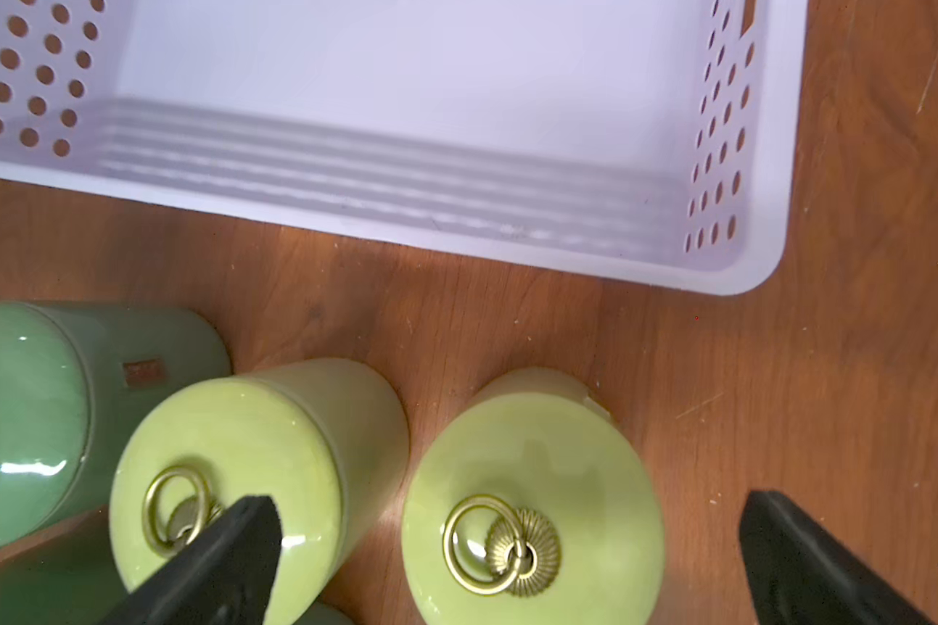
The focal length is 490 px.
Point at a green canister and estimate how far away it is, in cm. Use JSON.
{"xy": [25, 388], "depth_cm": 16.3}
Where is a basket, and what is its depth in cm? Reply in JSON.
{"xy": [451, 35], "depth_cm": 25.5}
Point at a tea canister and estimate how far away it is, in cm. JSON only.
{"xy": [291, 433], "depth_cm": 15.3}
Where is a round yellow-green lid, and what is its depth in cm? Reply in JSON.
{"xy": [228, 428], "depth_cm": 15.2}
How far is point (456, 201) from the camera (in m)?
0.24
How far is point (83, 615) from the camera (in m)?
0.19
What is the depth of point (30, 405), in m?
0.16
